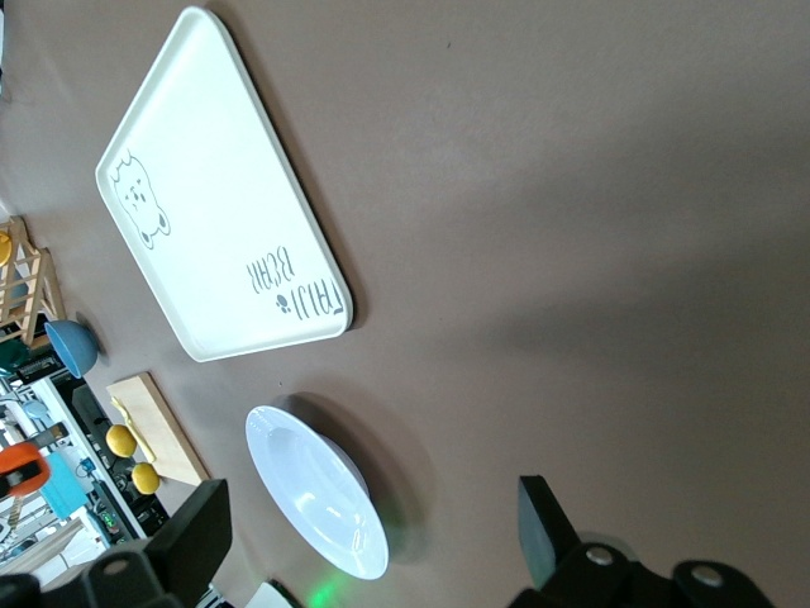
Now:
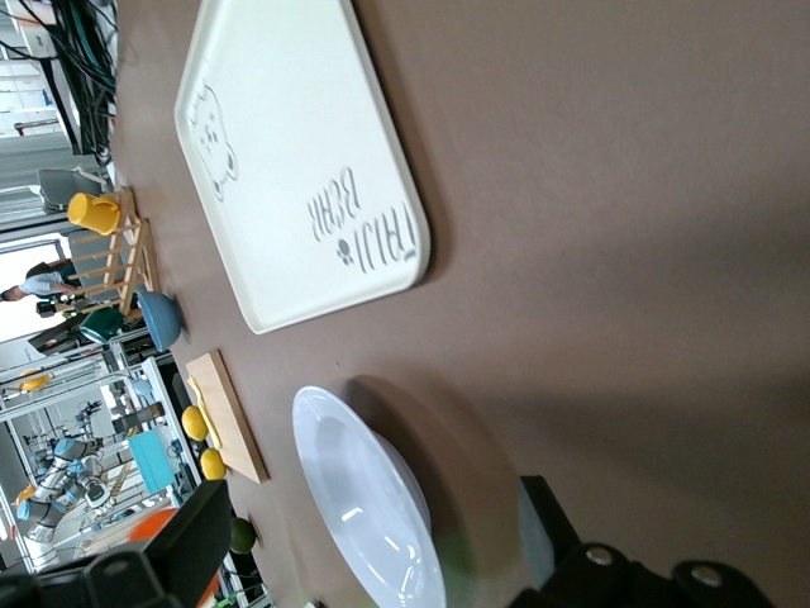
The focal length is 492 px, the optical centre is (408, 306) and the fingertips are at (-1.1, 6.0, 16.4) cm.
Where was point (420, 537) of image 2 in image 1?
[363, 506]
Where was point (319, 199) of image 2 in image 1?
[257, 264]
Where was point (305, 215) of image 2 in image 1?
[245, 274]
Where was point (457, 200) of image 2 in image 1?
[369, 278]
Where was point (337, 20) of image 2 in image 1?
[262, 137]
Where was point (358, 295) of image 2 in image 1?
[297, 337]
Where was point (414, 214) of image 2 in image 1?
[340, 288]
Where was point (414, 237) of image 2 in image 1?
[340, 300]
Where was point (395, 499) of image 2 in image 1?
[340, 482]
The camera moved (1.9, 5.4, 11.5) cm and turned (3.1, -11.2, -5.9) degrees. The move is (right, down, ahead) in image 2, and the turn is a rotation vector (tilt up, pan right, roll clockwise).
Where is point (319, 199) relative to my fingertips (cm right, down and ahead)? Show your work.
Same point in image 1: (257, 264)
Lens distortion: small
Corrected for the turn = (257, 264) rotated by (-3.1, 11.2, 5.9) degrees = (361, 282)
Parallax in y = 282 - 199 = 83 px
Pixels from centre = 282 - 306 = -24 px
Depth = (focal length * move down - pixels from centre * move ahead) / parallax = (492 * 5.4 - (-24) * 11.5) / 83 = (2656.8 - (-276)) / 83 = 2932.8 / 83 = 35.3 cm
Right of the camera = (x - centre x) * depth / focal length = (319 - 408) * 35.3 / 492 = -6.4 cm
Down from the camera = (y - centre y) * depth / focal length = (199 - 306) * 35.3 / 492 = -7.7 cm
Offset = (right, down, depth) - fingertips = (-6.4, -7.7, 35.3) - (-1.1, 6.0, 16.4) = (-5.3, -13.7, 18.9) cm
Between the fingers? no
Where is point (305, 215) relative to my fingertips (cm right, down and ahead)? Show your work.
Same point in image 1: (245, 274)
Lens distortion: small
Corrected for the turn = (245, 274) rotated by (-3.1, 11.2, 5.9) degrees = (349, 290)
Parallax in y = 290 - 215 = 75 px
Pixels from centre = 290 - 306 = -16 px
Depth = (focal length * move down - pixels from centre * move ahead) / parallax = (492 * 5.4 - (-16) * 11.5) / 75 = (2656.8 - (-184)) / 75 = 2840.8 / 75 = 37.9 cm
Right of the camera = (x - centre x) * depth / focal length = (305 - 408) * 37.9 / 492 = -7.9 cm
Down from the camera = (y - centre y) * depth / focal length = (215 - 306) * 37.9 / 492 = -7.0 cm
Offset = (right, down, depth) - fingertips = (-7.9, -7.0, 37.9) - (-1.1, 6.0, 16.4) = (-6.8, -13.0, 21.5) cm
Between the fingers? no
